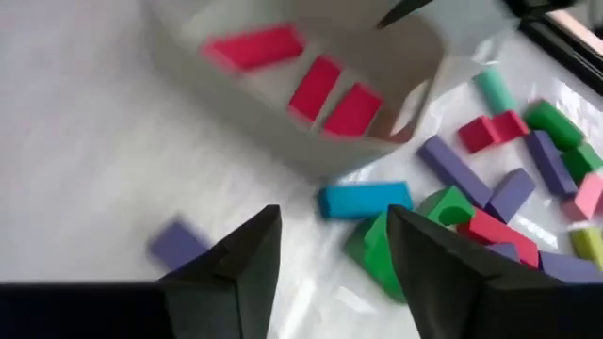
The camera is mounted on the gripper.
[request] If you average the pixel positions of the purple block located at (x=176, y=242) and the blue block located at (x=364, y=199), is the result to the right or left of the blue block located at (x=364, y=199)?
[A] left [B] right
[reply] [A]
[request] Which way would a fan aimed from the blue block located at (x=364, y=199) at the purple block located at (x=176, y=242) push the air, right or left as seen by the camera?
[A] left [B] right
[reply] [A]
